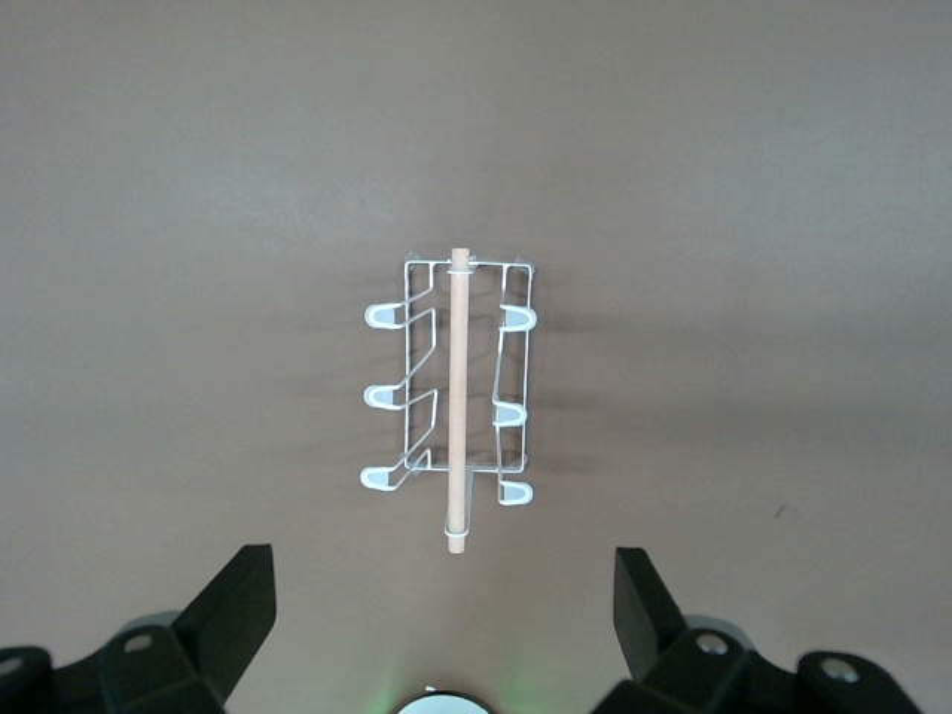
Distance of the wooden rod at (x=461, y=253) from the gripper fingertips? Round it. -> The wooden rod at (x=461, y=253) is 31 centimetres away.
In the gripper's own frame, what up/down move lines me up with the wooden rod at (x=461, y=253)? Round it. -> Shift 12 centimetres up.
